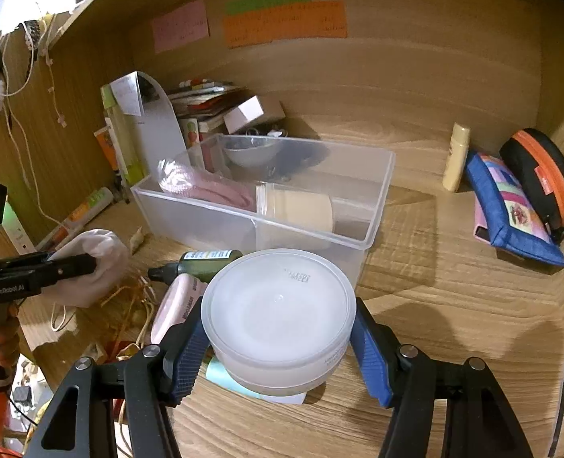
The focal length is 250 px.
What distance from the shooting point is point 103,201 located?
1.218 ft

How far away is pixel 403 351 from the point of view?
7.0 cm

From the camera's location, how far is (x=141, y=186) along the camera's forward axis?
252 millimetres

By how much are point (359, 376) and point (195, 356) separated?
0.123 m

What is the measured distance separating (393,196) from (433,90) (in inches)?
7.04

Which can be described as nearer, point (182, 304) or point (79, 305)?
point (182, 304)

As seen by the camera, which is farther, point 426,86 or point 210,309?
point 426,86

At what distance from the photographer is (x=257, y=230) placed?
0.623 feet

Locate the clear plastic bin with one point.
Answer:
[378, 199]

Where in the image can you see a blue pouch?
(510, 211)

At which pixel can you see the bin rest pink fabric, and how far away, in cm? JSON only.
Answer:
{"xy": [217, 193], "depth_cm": 23.3}

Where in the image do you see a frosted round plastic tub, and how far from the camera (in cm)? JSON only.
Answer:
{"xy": [277, 314], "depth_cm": 9.1}

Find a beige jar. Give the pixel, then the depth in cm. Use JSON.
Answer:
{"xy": [298, 211], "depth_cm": 21.0}

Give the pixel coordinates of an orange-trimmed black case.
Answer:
(540, 174)

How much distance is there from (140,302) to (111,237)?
7.1 cm

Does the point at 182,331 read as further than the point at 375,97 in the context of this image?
No

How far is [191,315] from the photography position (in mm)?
94

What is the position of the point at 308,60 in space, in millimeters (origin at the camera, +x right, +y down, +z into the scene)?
(41, -263, 320)

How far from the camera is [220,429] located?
12.4cm

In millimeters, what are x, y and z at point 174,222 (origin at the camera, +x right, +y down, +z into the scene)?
(-115, -8, 249)

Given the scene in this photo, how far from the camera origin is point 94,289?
18.5 centimetres

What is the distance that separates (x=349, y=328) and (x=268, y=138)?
275 mm

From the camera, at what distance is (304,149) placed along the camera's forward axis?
296mm
